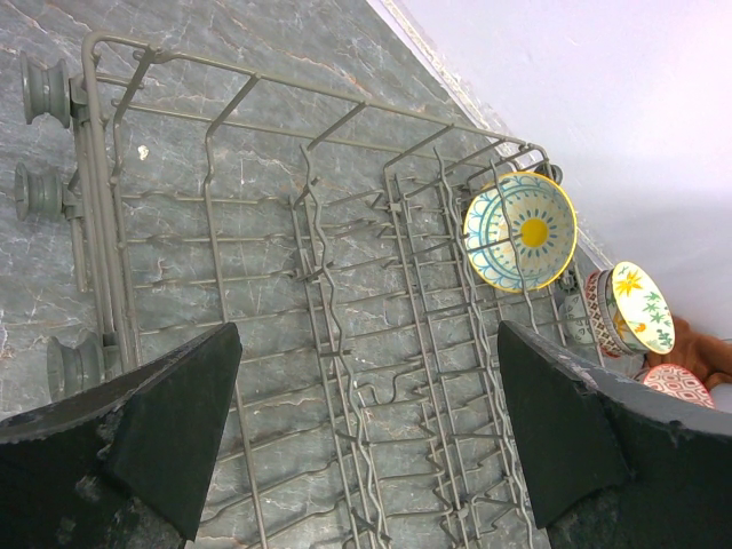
- From this vantage point, how far off is the spot at x=275, y=212 (mm)?
- 355 millimetres
- the depth at the spot at x=581, y=461 (mm)?
- 82 millimetres
- Taking depth into account, what's the distance between the spot at x=685, y=109 and the spot at x=451, y=213 (mm)?
- 295 millimetres
- What's the distance between the spot at x=581, y=461 and the spot at x=485, y=18 (mm)?
- 520 millimetres
- Estimate depth: the spot at x=485, y=18. [mm]
- 487 millimetres
